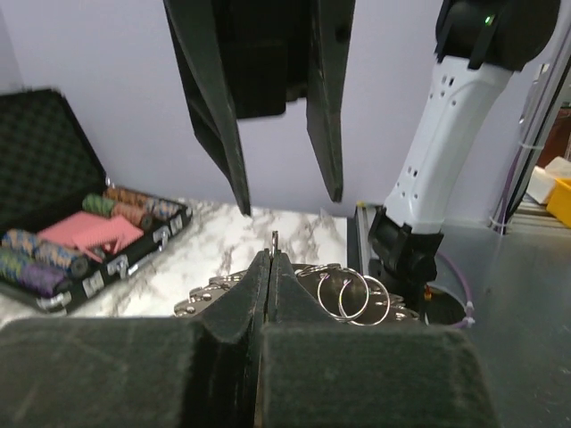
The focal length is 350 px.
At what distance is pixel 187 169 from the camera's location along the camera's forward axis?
2.607 ft

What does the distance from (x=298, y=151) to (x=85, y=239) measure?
0.43 meters

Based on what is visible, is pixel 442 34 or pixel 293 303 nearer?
pixel 293 303

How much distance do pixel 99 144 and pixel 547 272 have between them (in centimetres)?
94.7

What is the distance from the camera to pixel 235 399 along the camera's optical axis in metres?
0.06

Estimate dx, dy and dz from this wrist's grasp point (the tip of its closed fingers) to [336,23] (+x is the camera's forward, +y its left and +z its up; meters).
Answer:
(0.018, -0.030, 0.113)

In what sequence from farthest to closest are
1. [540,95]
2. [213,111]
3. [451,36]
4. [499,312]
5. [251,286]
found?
1. [540,95]
2. [499,312]
3. [451,36]
4. [213,111]
5. [251,286]

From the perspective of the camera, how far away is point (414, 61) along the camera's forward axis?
624mm

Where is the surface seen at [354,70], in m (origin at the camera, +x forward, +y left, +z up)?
(0.646, -0.124, 0.274)

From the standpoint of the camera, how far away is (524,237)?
71.3cm

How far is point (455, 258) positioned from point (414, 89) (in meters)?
0.32

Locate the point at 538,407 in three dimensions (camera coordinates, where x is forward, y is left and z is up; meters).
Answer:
(0.393, -0.285, -0.215)

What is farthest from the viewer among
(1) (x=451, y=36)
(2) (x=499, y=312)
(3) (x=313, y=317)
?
(2) (x=499, y=312)

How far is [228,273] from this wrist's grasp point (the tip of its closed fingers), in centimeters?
43.4

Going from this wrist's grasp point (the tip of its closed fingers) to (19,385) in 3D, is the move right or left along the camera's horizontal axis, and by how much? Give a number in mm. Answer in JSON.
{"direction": "left", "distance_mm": 17}

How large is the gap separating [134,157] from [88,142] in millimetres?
103

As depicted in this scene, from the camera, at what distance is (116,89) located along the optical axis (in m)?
0.72

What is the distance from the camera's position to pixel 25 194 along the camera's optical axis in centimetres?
60.6

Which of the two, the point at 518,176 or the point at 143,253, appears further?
the point at 518,176

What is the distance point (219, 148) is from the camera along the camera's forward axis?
0.642 ft

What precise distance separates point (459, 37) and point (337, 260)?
37.9 centimetres

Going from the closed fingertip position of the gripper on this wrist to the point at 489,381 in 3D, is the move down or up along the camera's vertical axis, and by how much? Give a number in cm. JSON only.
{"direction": "down", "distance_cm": 17.9}

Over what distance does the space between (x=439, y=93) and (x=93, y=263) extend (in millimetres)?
530

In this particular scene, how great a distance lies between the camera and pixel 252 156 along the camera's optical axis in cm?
75.7

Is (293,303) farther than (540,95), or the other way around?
(540,95)

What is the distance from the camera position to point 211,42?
0.16 metres

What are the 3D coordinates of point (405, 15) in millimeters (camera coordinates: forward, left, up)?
(588, -200, 344)
